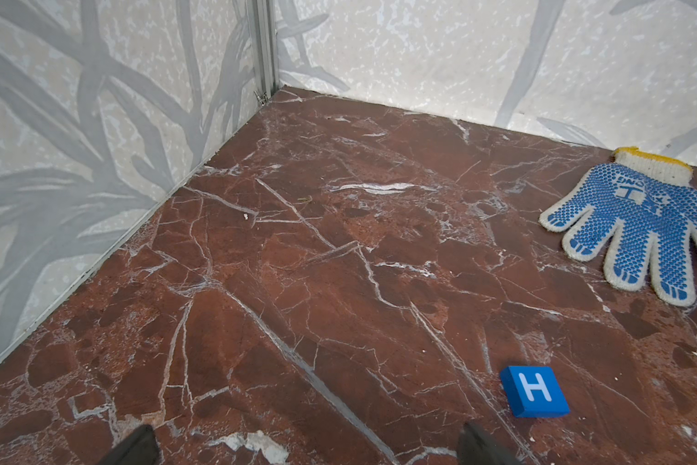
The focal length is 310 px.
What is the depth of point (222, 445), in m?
0.210
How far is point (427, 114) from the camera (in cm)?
46.4
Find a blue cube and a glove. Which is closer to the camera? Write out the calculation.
Blue cube: pixel (537, 399), depth ≈ 20.9 cm
Glove: pixel (634, 202), depth ≈ 33.1 cm
Comparison: 20.9 < 33.1
Closer to the camera: blue cube
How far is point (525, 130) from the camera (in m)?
0.461
